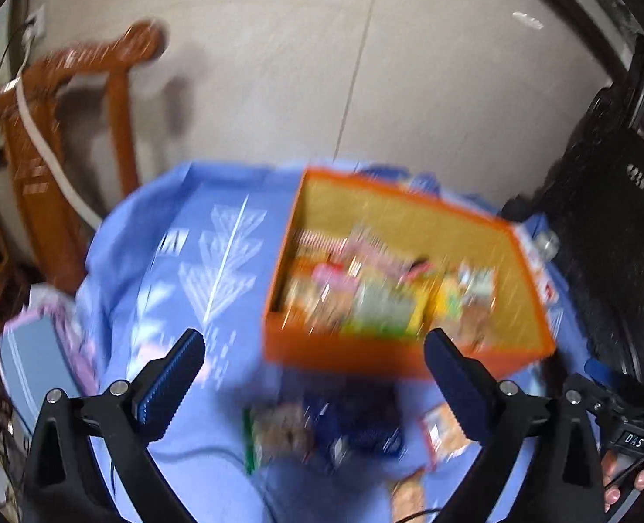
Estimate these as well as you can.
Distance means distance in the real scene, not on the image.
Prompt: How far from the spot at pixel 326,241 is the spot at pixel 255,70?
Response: Looks like 0.299 meters.

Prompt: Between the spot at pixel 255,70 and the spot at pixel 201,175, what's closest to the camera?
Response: The closer one is the spot at pixel 255,70.

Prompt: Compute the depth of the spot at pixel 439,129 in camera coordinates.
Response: Maybe 0.416 meters.

